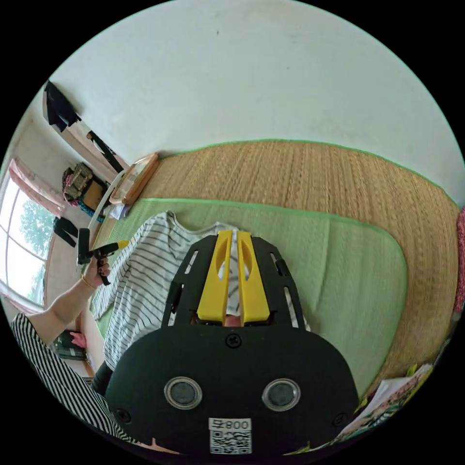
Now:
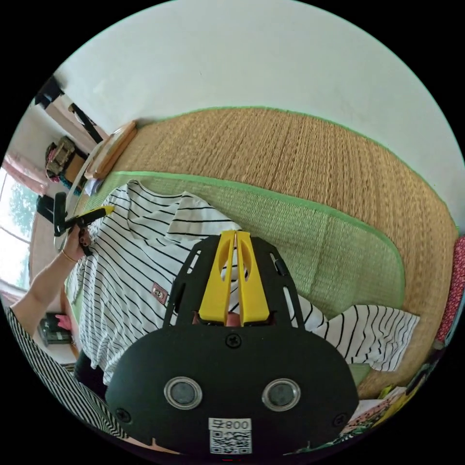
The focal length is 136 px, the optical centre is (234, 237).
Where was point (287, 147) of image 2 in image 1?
[294, 172]
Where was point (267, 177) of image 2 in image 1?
[281, 198]
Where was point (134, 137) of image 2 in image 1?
[158, 168]
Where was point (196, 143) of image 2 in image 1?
[221, 174]
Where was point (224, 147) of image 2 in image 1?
[245, 177]
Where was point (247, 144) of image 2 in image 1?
[262, 173]
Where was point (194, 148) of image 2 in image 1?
[220, 179]
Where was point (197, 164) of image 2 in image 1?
[225, 191]
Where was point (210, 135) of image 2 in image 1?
[232, 167]
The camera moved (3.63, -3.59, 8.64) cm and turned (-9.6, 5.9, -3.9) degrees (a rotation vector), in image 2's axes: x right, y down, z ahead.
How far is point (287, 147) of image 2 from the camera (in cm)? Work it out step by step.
Match in image 1: (294, 172)
Lens distortion: too large to triangulate
Depth ≈ 28.7 cm
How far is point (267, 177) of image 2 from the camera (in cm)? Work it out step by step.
Match in image 1: (281, 198)
Lens distortion: small
Corrected for the turn = (281, 198) rotated by (9.6, -5.9, 3.9) degrees = (272, 177)
Disparity in x = 272 − 267 = 5 px, too small to triangulate
Depth ≈ 28.2 cm
